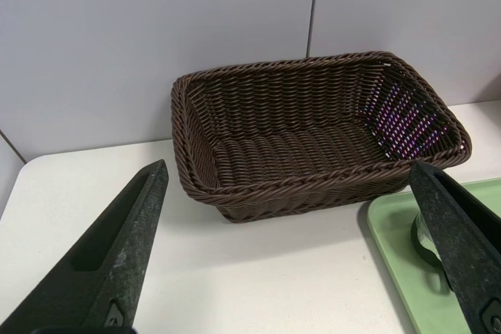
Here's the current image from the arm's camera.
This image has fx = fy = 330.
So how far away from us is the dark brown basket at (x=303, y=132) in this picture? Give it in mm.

approx. 466 millimetres

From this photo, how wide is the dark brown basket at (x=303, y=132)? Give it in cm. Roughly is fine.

approx. 19 centimetres

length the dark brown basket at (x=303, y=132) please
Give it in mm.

approx. 299 millimetres

